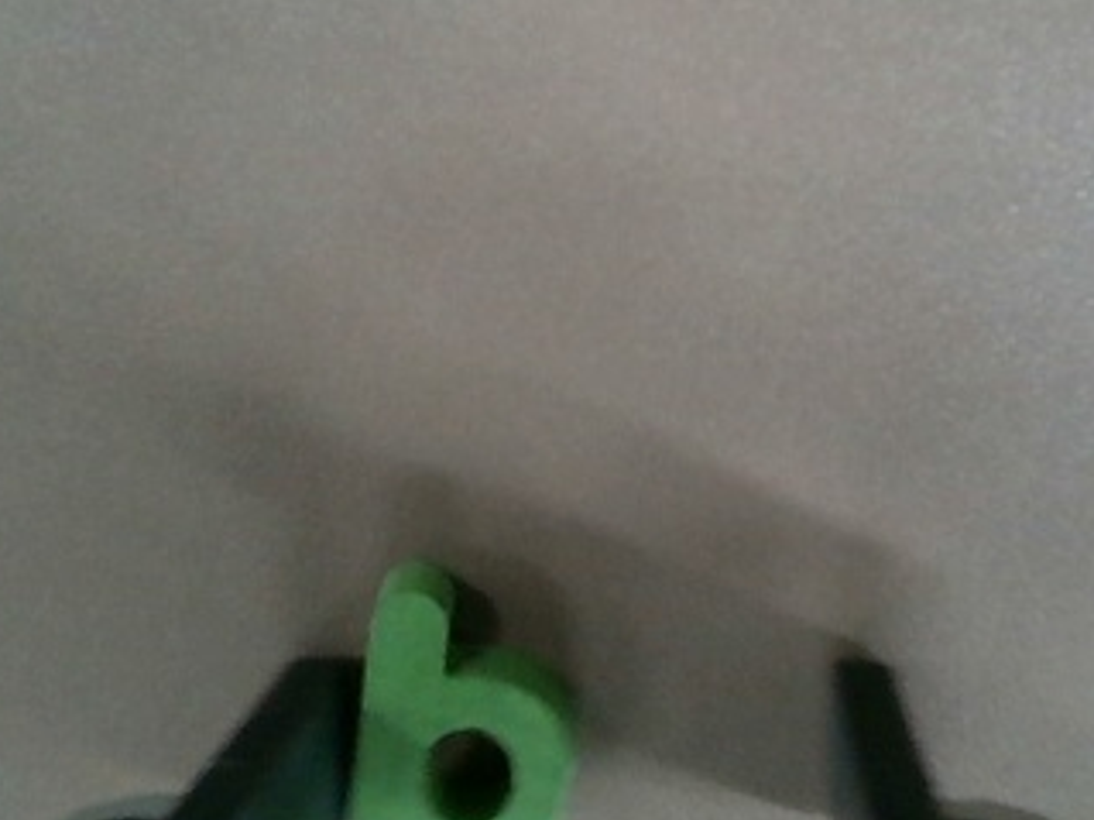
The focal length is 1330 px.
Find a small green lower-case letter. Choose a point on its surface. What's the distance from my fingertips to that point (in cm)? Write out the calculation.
Where the fingertips would meet: at (589, 774), depth ≈ 16.4 cm
Small green lower-case letter: at (468, 739), depth ≈ 15.5 cm
Forward = object depth − fingertip depth = 15.5 − 16.4 = -0.9 cm
Right of the fingertips ≈ -1.4 cm
Down from the fingertips ≈ -0.8 cm
Straight-line distance = √(forward² + right² + down²) = √((-0.9)² + (-1.4)² + (-0.8)²) = 1.8 cm
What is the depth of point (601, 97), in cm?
14.0
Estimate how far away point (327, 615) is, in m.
0.150
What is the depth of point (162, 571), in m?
0.149
